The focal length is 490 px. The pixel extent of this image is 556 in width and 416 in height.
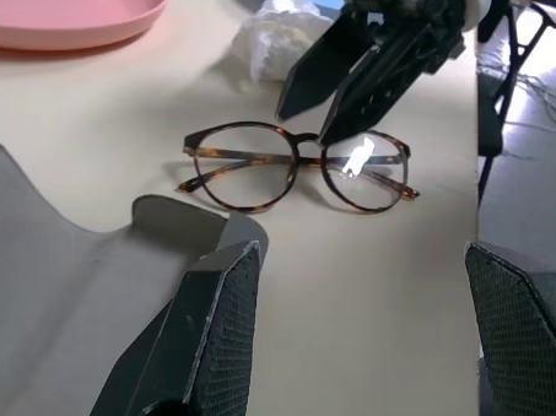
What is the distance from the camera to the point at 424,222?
260 millimetres

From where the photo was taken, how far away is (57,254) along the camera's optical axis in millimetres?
204

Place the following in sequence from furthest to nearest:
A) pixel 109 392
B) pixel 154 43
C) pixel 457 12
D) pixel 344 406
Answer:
1. pixel 154 43
2. pixel 457 12
3. pixel 344 406
4. pixel 109 392

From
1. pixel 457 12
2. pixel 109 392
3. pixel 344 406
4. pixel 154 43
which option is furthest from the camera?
pixel 154 43

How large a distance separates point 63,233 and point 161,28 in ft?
0.794

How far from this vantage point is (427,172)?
0.296 m

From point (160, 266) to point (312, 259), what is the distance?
6.8cm

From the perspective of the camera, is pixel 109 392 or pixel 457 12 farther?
pixel 457 12

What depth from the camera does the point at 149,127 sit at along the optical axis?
0.942 ft

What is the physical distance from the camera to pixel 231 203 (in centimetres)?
24.9

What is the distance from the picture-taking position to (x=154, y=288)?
0.199m

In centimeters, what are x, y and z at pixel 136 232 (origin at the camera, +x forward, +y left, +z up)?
(22.0, 6.2, -1.1)

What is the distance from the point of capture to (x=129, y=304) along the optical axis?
192 millimetres

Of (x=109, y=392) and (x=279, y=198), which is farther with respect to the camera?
(x=279, y=198)

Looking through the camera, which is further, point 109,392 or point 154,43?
point 154,43

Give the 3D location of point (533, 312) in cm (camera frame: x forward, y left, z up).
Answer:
(6.8, -3.8, -1.5)

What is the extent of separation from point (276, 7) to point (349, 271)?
8.57 inches

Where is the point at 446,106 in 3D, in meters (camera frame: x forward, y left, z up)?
(0.372, -0.132, 0.080)

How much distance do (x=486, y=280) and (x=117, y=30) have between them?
0.323 metres

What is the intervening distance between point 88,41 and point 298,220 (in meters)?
0.201

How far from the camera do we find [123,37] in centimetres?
35.5

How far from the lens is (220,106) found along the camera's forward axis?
0.318m

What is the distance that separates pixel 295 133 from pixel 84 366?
0.617ft
